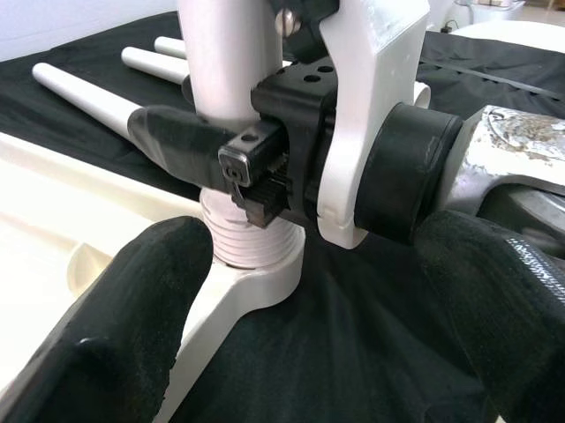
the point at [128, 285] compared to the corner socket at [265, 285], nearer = point at [128, 285]
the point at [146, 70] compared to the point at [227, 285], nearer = point at [227, 285]
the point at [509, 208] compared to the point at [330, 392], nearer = point at [509, 208]
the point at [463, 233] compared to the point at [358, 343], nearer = point at [463, 233]
